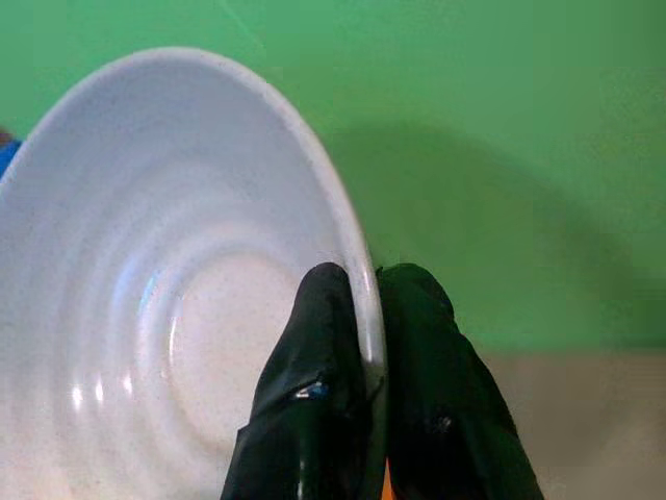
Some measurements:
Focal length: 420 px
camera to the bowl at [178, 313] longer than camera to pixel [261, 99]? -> Yes
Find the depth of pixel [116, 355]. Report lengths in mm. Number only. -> 162
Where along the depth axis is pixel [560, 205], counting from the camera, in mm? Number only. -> 142
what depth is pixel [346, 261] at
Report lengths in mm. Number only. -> 73
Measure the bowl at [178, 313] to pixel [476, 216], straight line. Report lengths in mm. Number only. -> 117
